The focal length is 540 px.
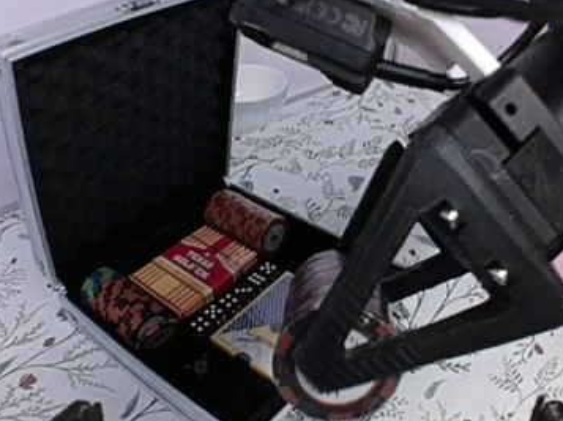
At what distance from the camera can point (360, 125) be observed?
0.696m

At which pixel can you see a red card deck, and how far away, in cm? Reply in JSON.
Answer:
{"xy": [193, 268], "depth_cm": 44.2}

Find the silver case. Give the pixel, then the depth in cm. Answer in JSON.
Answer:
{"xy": [117, 119], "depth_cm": 38.7}

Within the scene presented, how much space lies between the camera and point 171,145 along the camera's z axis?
45.3cm

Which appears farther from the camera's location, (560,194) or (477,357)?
(477,357)

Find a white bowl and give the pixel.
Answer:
[256,85]

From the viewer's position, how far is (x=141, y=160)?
43.3 cm

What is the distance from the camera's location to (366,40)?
16.3 centimetres

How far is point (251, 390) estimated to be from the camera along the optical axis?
1.149 ft

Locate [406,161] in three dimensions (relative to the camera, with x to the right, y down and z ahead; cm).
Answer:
(3.4, -1.3, 14.2)

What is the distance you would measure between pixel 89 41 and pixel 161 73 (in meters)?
0.081

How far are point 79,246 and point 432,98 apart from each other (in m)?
0.554

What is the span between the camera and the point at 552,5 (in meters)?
0.128

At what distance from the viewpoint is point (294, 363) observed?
0.521 feet

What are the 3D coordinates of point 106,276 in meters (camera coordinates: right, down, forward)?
(-0.137, 0.053, 0.405)

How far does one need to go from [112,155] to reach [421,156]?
0.316 m

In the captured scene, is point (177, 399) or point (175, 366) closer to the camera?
point (177, 399)

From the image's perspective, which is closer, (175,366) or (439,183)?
(439,183)

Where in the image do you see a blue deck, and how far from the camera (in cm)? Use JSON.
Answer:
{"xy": [256, 322], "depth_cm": 39.4}

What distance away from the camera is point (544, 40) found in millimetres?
159

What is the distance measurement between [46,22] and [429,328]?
0.286 meters
